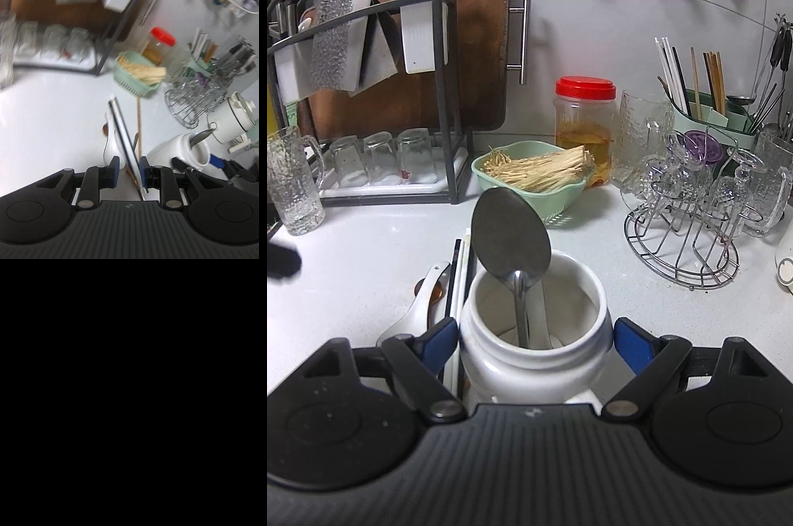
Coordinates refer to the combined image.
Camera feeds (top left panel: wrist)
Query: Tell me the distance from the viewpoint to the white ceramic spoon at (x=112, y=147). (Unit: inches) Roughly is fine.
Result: It's about 13 in away.
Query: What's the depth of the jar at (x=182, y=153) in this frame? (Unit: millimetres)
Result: The depth is 240 mm.
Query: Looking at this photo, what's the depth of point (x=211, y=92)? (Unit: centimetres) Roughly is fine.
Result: Close to 49 cm.
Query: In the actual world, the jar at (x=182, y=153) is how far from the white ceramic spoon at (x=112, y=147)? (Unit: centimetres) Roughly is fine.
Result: About 15 cm.
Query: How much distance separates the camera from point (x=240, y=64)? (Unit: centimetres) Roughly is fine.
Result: Approximately 51 cm.
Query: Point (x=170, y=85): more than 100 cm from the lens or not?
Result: Nope.
